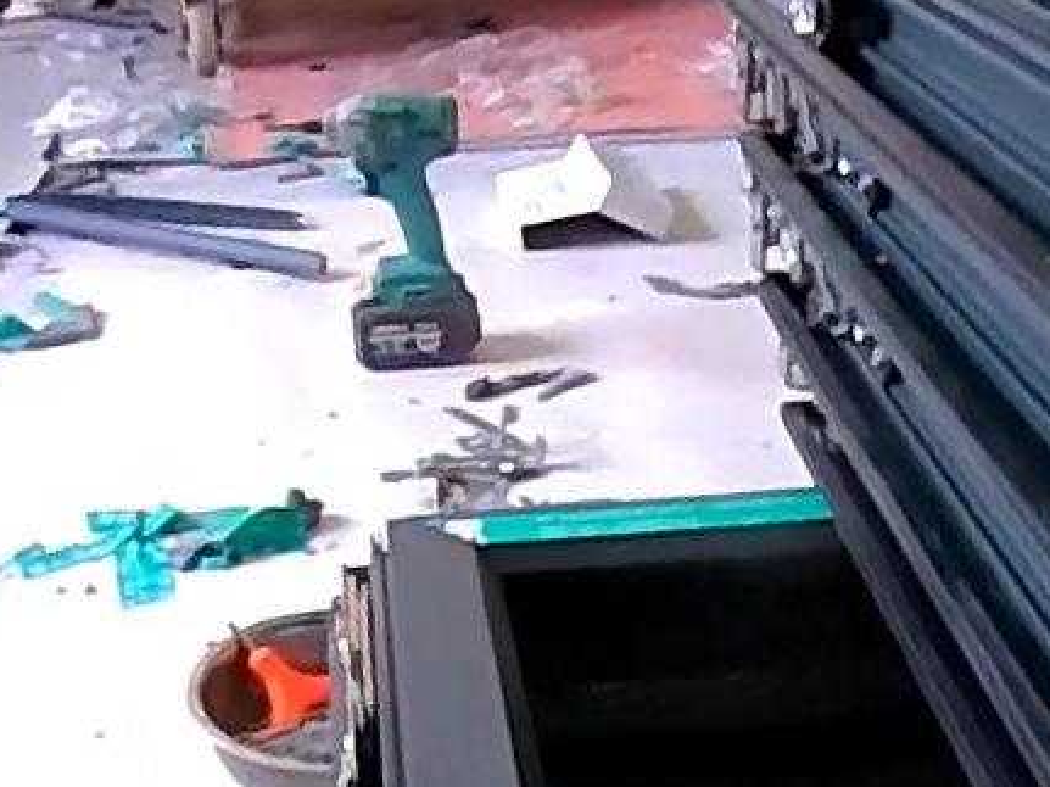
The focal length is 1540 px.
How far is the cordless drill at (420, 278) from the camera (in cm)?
146.5
